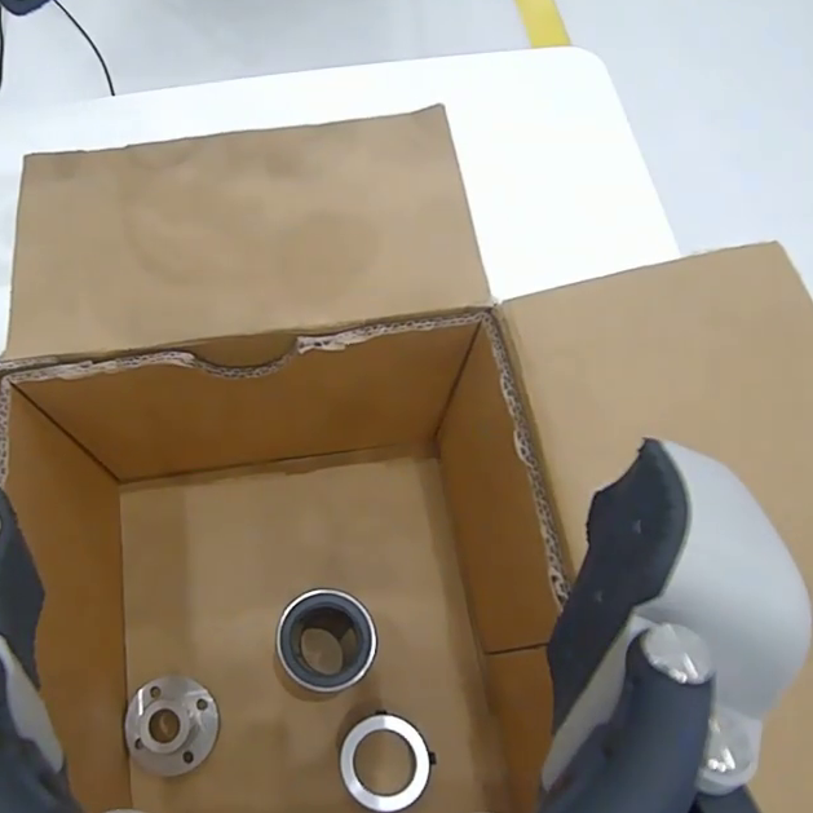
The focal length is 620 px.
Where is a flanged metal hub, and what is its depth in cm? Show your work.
Location: (171, 723)
Opposite edges: (171, 675), (171, 777)
Apparent size = 777 - 675 = 102 px
True size ≈ 5.7 cm
Depth = focal length * true size / apparent size = 620 * 5.7 / 102 = 34.6 cm
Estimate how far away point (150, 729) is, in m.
0.36
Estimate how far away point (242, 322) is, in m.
0.28
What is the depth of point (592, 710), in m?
0.08
